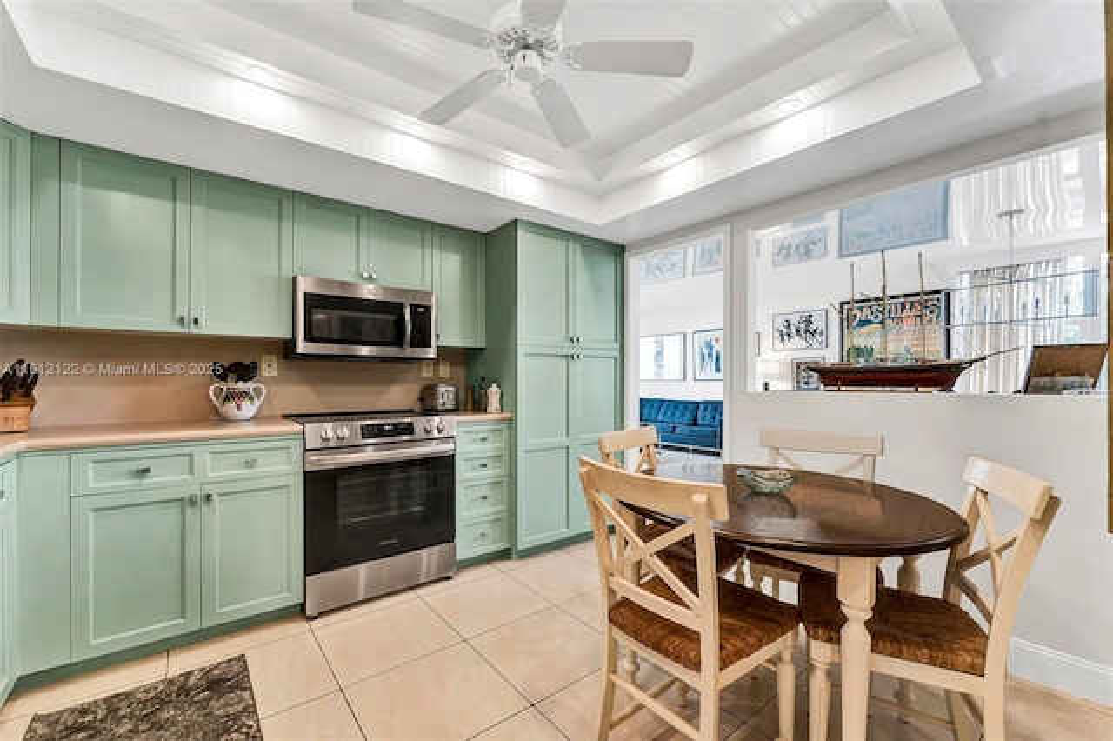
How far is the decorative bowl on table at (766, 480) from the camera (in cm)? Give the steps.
Opposite edges: (738, 477), (796, 478)
Real size ≈ 20.4 cm
Apparent size = √((796 − 738)² + (478 − 477)²) = 58 px
Focal length ≈ 490 px
Depth = focal length × real size ÷ apparent size = 490 × 20.4 ÷ 58 = 172.3 cm
